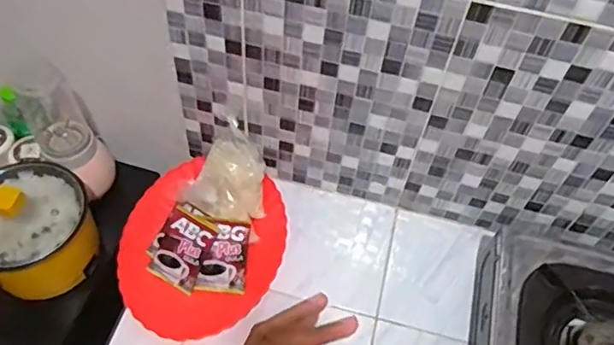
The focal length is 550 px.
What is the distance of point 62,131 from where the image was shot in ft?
2.682

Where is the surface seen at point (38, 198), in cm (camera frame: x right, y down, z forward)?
(-38.2, 3.7, 78.4)

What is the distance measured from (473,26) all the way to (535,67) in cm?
8.7

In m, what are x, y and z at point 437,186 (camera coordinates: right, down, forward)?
(0.191, 0.021, 0.810)

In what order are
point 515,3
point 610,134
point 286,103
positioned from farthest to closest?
1. point 286,103
2. point 610,134
3. point 515,3

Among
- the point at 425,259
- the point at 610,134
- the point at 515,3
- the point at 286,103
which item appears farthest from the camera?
the point at 425,259

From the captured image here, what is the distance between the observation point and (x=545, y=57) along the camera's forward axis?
59.7cm

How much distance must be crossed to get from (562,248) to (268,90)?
508 mm

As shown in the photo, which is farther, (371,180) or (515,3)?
(371,180)

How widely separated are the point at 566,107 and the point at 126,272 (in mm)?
603

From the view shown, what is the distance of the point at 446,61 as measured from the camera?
632mm

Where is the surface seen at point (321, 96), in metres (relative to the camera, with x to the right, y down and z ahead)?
(0.019, -0.101, 0.726)

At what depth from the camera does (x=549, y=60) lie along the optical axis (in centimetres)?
59.9

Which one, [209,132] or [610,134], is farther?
[209,132]

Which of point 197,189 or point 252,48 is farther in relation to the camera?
point 197,189

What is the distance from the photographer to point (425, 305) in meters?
0.792

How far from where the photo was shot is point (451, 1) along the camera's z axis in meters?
0.574

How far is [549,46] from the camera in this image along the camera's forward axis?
1.919ft

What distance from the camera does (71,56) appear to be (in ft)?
3.929

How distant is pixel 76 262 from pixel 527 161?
63.6cm

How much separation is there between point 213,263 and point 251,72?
266 millimetres

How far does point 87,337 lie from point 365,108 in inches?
19.82

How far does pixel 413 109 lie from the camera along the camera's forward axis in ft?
2.317
